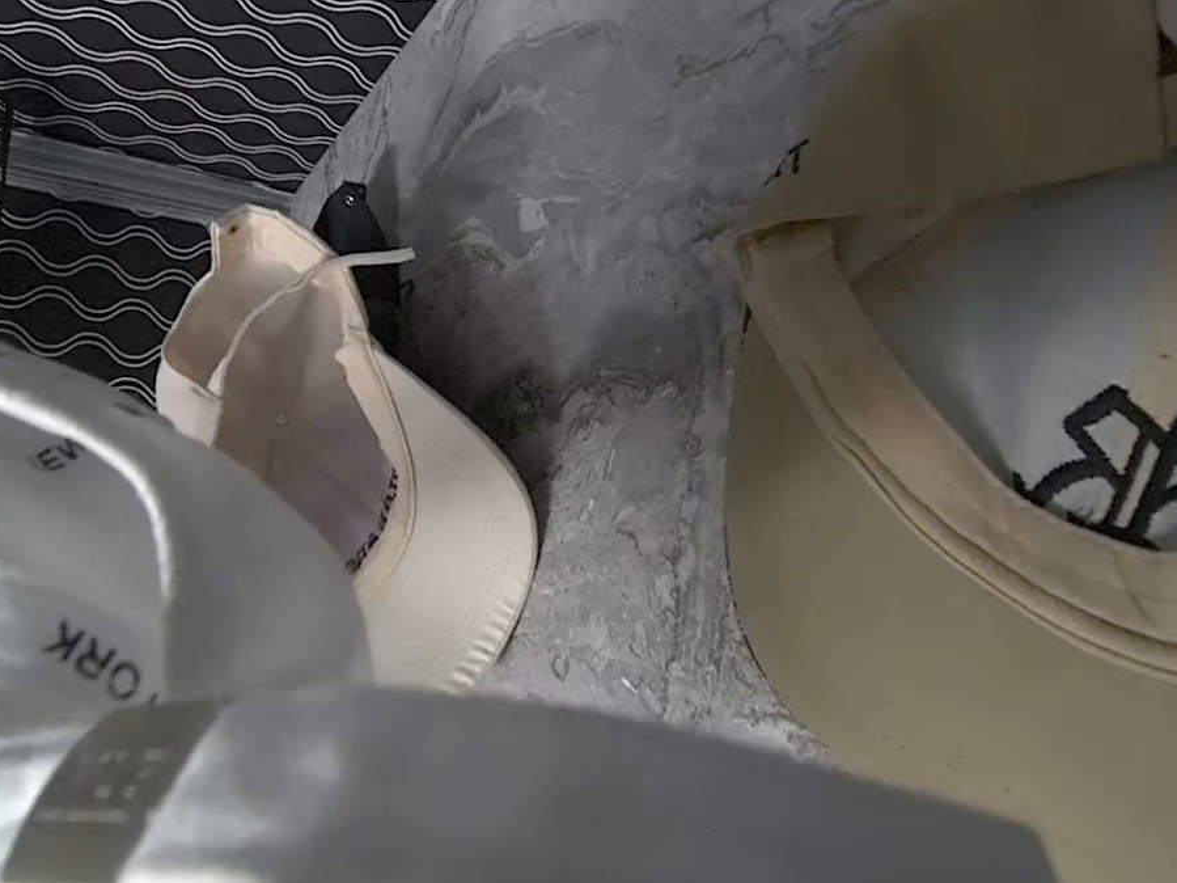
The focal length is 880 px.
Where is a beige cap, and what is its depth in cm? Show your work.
Position in the image: (276, 374)
Edges: (212, 242), (517, 620)
Size in the image = √((517 − 212)² + (620 − 242)²) = 486 px
True size ≈ 27.5 cm
Distance = focal length × true size ÷ size in the image = 880 × 27.5 ÷ 486 = 49.8 cm
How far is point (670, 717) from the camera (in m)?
0.372
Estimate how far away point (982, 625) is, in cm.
25.4
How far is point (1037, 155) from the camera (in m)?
0.244
